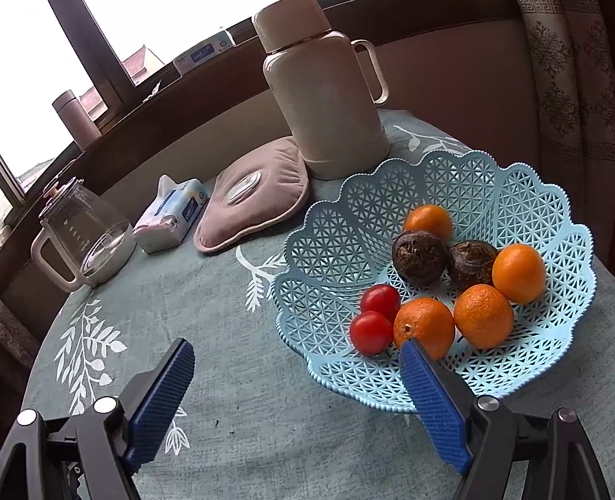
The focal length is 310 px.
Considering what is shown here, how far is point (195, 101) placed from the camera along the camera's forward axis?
55.2 cm

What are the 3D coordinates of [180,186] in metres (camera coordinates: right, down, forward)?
(-0.223, -0.114, 0.502)

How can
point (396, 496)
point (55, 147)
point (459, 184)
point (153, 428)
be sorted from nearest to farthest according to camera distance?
point (153, 428) < point (396, 496) < point (459, 184) < point (55, 147)

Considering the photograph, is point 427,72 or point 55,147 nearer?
point 427,72

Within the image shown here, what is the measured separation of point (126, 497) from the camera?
0.125ft

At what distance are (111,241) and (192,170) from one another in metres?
0.244

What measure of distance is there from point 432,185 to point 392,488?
9.29 inches

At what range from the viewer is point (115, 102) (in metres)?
0.627

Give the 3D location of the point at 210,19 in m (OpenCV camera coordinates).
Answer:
(-0.231, -0.575, 0.569)

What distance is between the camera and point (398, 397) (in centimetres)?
14.0

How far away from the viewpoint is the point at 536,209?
18.0cm

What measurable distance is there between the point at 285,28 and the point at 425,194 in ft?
0.816

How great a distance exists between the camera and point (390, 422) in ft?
0.519

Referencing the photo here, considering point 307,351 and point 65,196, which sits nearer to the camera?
point 307,351

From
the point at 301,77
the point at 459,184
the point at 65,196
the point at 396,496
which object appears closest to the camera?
the point at 396,496

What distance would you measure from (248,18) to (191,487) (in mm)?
843

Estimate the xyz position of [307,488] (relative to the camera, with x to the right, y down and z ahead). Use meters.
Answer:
(0.002, 0.144, 0.144)

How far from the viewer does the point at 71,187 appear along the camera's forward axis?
424 millimetres

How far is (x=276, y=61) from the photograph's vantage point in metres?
0.317

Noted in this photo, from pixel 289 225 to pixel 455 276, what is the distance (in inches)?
8.01

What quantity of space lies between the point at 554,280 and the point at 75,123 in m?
0.853

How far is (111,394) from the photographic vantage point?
265 millimetres

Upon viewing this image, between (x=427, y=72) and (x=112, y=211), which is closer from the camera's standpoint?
(x=112, y=211)
